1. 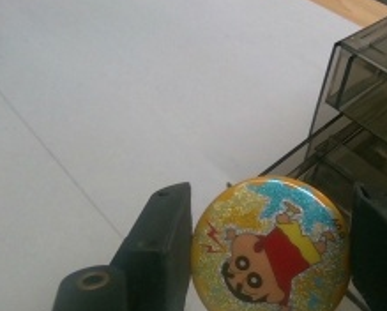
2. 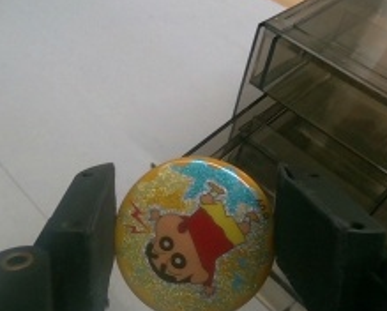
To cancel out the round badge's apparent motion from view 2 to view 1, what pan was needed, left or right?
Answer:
right
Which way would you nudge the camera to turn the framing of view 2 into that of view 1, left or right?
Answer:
left
